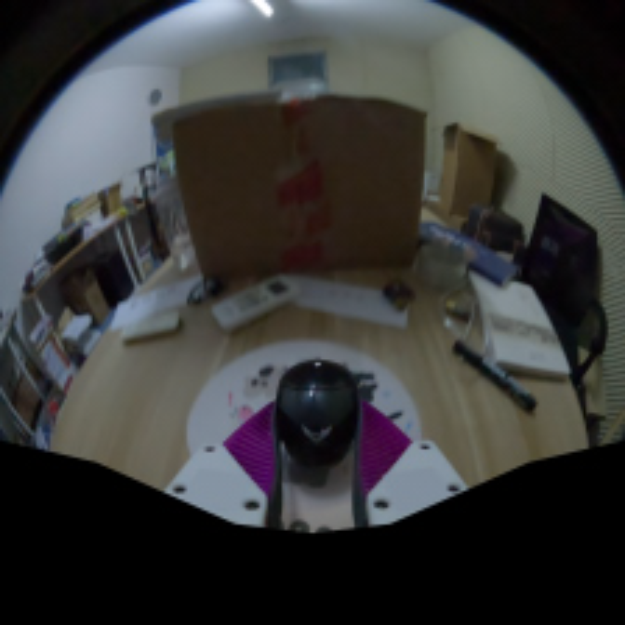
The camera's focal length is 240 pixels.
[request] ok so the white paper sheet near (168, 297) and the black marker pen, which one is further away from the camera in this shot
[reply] Of the white paper sheet near (168, 297) and the black marker pen, the one with the larger depth is the white paper sheet.
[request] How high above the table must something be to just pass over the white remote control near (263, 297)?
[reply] Measured up from the table, the highest point of the white remote control near (263, 297) is at 0.7 inches.
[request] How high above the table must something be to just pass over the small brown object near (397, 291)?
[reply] The top of the small brown object near (397, 291) is 0.6 inches above the table.
